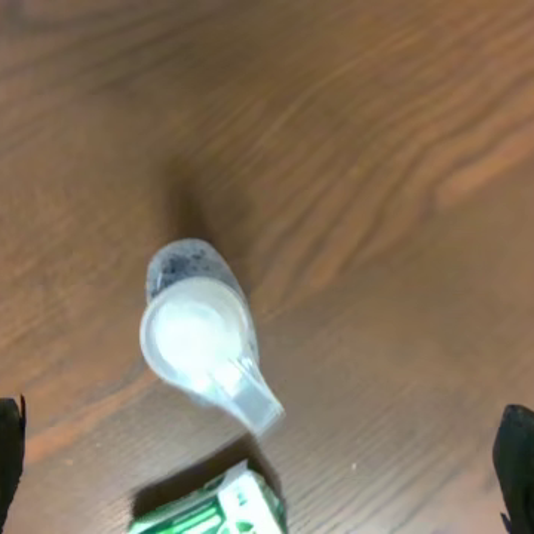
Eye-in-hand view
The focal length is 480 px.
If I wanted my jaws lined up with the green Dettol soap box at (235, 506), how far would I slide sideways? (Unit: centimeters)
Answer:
left by 1.5 centimeters
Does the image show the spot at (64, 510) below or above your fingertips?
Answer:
below
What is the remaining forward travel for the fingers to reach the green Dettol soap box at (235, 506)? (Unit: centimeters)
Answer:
around 13.1 centimeters
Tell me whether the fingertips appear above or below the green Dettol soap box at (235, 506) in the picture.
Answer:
above
